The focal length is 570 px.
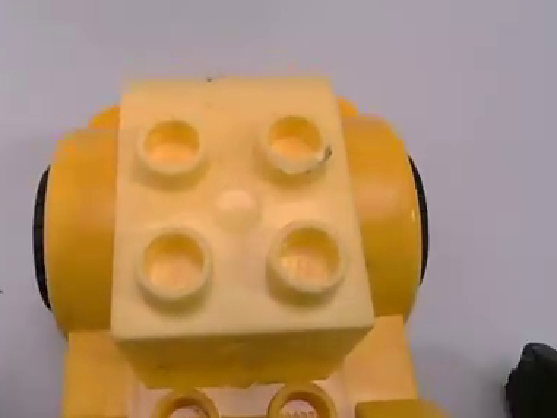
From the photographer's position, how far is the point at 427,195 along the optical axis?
0.121 m

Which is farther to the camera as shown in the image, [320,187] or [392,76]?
[392,76]

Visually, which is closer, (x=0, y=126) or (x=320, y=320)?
(x=320, y=320)

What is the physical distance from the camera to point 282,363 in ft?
0.256

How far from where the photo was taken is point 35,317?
10.3 cm

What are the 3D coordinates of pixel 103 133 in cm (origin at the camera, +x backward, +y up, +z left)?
(-8.7, 1.2, 2.8)

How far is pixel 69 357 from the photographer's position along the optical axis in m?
0.082

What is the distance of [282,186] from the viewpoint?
0.252 feet

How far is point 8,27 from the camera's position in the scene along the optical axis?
5.11 inches

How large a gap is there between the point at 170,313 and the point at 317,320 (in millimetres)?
18

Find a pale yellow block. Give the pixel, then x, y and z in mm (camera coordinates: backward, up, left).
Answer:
(239, 206), at (-75, 0, 5)

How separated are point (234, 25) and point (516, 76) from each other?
68mm

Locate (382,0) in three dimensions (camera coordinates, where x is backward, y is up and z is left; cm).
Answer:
(-14.3, 5.3, -2.6)

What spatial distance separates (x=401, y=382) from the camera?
0.086 metres

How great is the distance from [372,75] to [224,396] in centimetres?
8.2

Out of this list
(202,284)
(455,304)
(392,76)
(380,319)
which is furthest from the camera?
(392,76)

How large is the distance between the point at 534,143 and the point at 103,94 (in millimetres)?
96

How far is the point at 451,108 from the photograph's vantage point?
0.430ft
